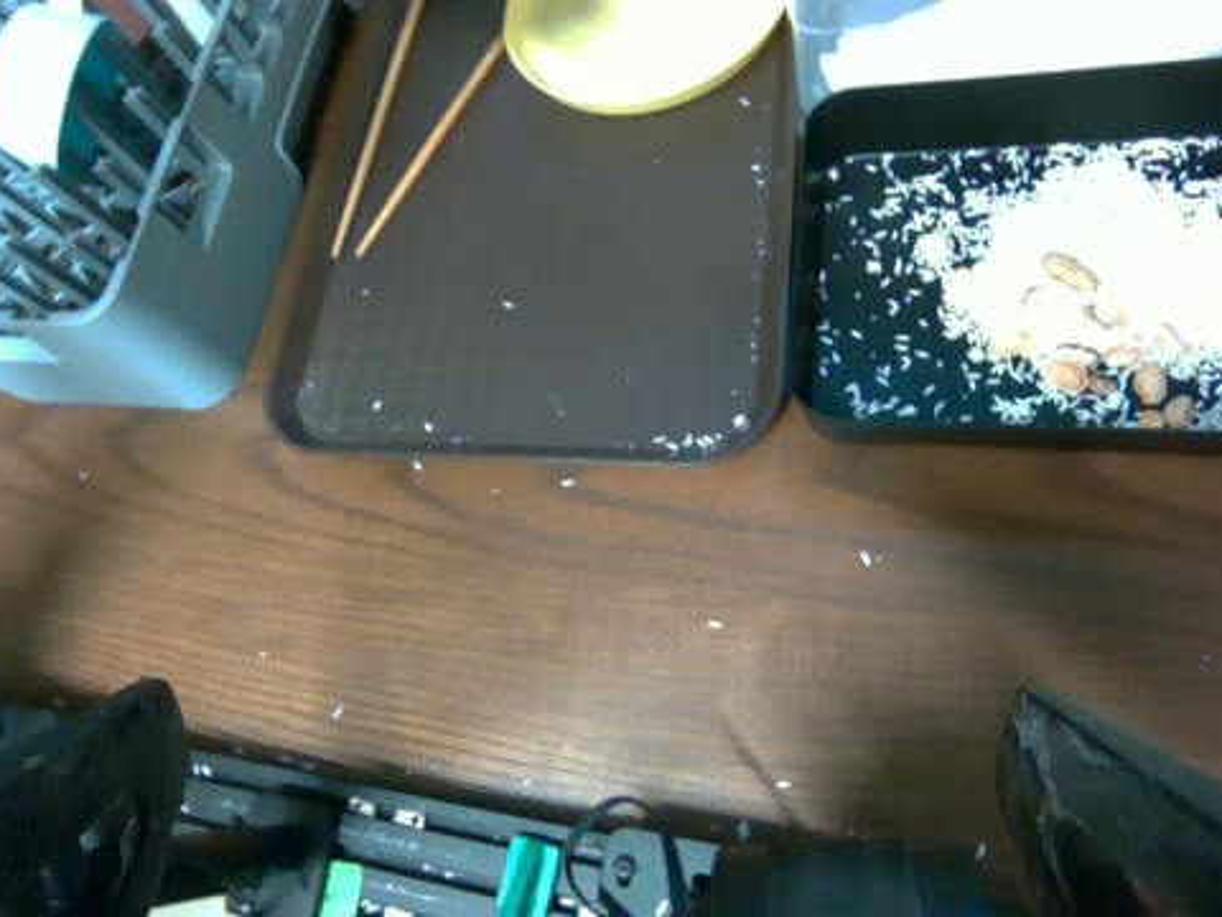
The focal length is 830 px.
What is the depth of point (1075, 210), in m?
0.40
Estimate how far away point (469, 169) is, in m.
0.52
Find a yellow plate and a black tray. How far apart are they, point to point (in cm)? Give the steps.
Yellow plate: pixel (619, 54), depth ≈ 51.4 cm
Black tray: pixel (889, 136), depth ≈ 43.2 cm
Offset across the image ≈ 16.1 cm
Depth offset = 51.4 - 43.2 = 8.2 cm
Distance = √(offset across the image² + depth offset²) = √(16.1² + 8.2²) = 18.1 cm
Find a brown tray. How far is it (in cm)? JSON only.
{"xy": [584, 217], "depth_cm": 48.2}
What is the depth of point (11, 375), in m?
0.51
